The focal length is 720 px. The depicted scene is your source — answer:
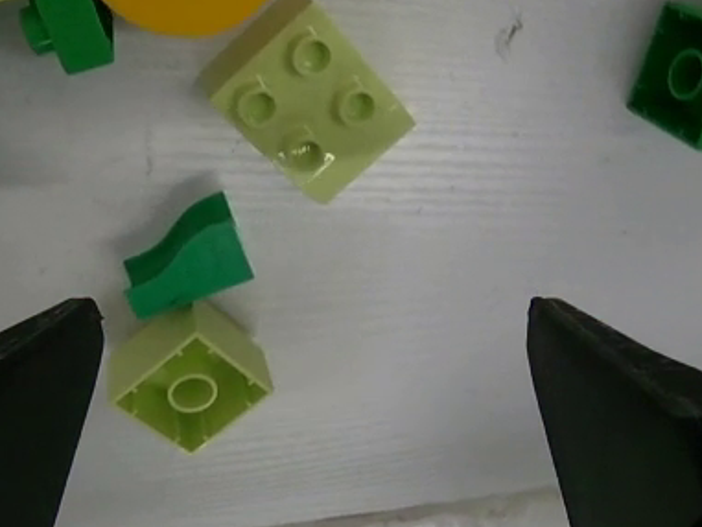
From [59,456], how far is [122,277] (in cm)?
7.0

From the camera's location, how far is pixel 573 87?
20.1 centimetres

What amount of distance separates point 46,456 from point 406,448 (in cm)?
15.9

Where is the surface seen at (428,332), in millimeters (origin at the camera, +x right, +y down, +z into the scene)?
(25, 22, 235)

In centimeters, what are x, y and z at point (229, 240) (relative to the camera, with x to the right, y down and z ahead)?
(-3.0, -0.6, 18.0)

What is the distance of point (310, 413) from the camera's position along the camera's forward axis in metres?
0.240

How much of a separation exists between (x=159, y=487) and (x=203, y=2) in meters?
0.167

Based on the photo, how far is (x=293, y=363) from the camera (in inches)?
8.94

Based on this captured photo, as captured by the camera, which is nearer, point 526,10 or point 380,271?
point 526,10

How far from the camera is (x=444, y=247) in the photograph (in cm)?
21.9

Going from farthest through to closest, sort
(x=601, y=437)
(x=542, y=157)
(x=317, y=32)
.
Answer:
(x=542, y=157) > (x=317, y=32) > (x=601, y=437)

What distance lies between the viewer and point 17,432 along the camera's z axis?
0.115 m

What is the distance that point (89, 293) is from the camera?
194 mm

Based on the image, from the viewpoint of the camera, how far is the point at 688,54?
0.626 feet

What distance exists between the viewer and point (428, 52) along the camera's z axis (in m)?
0.183

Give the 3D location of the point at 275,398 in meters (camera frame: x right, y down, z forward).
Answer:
(-0.024, 0.043, 0.233)

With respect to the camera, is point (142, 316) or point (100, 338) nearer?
point (100, 338)

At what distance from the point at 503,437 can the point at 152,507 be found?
12.9 cm

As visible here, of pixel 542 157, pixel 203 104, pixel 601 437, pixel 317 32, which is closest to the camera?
pixel 601 437

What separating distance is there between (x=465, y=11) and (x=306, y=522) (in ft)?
0.617

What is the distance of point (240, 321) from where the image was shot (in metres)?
0.213

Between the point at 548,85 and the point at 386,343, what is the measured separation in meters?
0.093

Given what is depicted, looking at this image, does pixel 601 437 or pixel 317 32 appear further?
pixel 317 32
